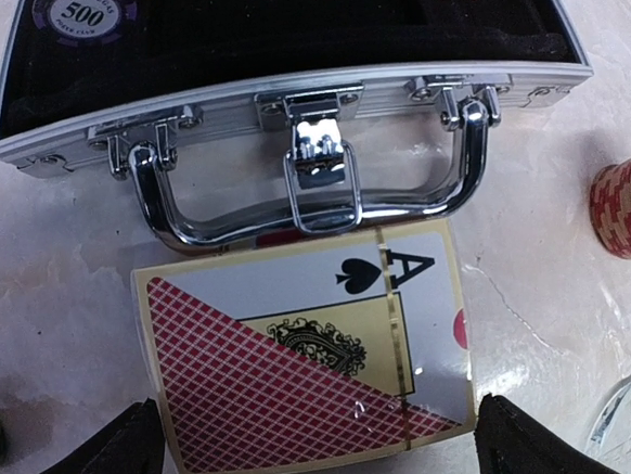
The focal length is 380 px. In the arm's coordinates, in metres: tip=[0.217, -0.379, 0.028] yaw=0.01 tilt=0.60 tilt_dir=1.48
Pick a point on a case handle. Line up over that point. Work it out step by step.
Case handle: at (467, 116)
Where the gripper would land: (318, 424)
Offset right in the picture ≈ 0.045 m
Offset up in the picture ≈ 0.085 m
Picture right, in the arm's axes = (cos(yaw), sin(yaw)) = (cos(0.01), sin(0.01)) = (1.000, 0.010)
Picture up, in the arm's axes = (-sin(yaw), cos(yaw)) = (-0.010, 1.000)
Move = offset right * picture right + offset up * picture up = 0.045 * (1.000, 0.010) + 0.085 * (-0.010, 1.000) = (0.044, 0.085) m
Goal = tip + move = (0.217, -0.379) + (0.044, 0.085) = (0.261, -0.294) m
Length of the move = sqrt(0.044^2 + 0.085^2) = 0.096 m
Lined up already (within 0.02 m)? 0.096 >= 0.02, so no
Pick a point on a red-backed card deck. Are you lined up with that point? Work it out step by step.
Red-backed card deck: at (310, 355)
Where the gripper would land: (318, 424)
Offset right in the picture ≈ -0.002 m
Offset up in the picture ≈ 0.019 m
Picture right, in the arm's axes = (cos(yaw), sin(yaw)) = (cos(0.01), sin(0.01)) = (1.000, 0.010)
Picture up, in the arm's axes = (-sin(yaw), cos(yaw)) = (-0.010, 1.000)
Move = offset right * picture right + offset up * picture up = -0.002 * (1.000, 0.010) + 0.019 * (-0.010, 1.000) = (-0.002, 0.019) m
Goal = tip + move = (0.217, -0.379) + (-0.002, 0.019) = (0.215, -0.360) m
Length of the move = sqrt((-0.002)^2 + 0.019^2) = 0.019 m
Lined up (within 0.02 m)? 0.019 < 0.02, so yes
